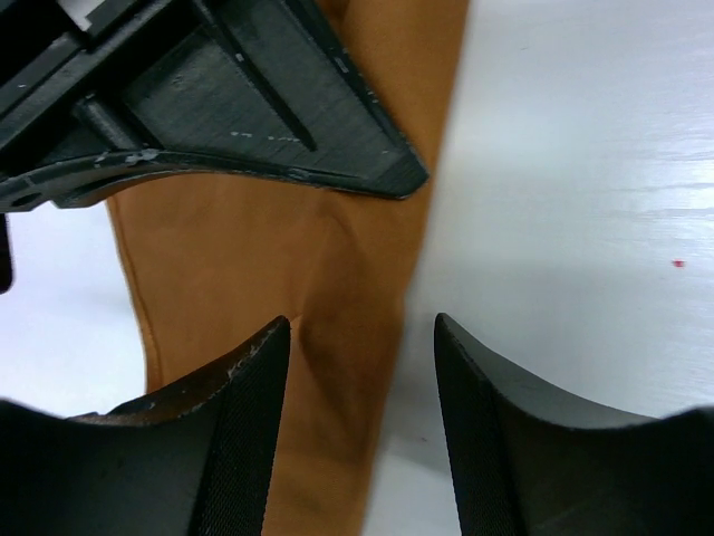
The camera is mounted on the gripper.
Comparing the point at column 138, row 428 with the point at column 320, row 174, the object at greater depth is the point at column 320, row 174.
Comparing the point at column 216, row 46 with the point at column 391, row 443, the object at greater depth is the point at column 391, row 443.
Comparing the point at column 198, row 355 with the point at column 529, row 417, the object at greater depth is the point at column 198, row 355.
